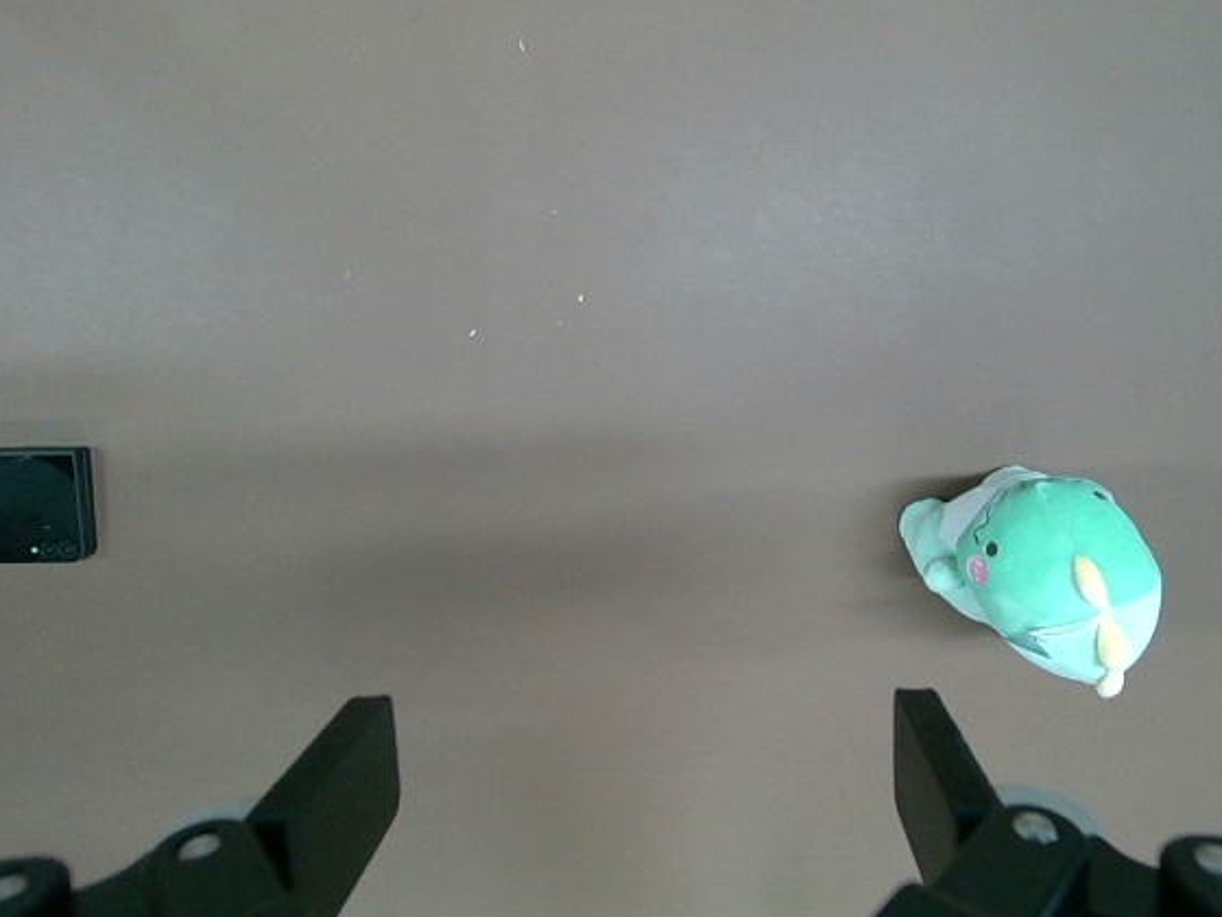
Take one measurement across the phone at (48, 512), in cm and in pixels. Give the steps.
Actual size ≈ 8.5 cm
Opposite edges: (48, 448), (48, 562)
Size in the image = 562 - 448 = 114 px
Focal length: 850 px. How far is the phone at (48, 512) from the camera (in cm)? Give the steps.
Distance from the camera = focal length · actual size / size in the image = 850 · 8.5 / 114 = 63.4 cm
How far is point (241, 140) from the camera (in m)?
0.590
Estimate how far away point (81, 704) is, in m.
0.636
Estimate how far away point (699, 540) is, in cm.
62.5
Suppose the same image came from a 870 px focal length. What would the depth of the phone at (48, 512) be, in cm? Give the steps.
Distance from the camera = focal length · actual size / size in the image = 870 · 8.5 / 114 = 64.9 cm
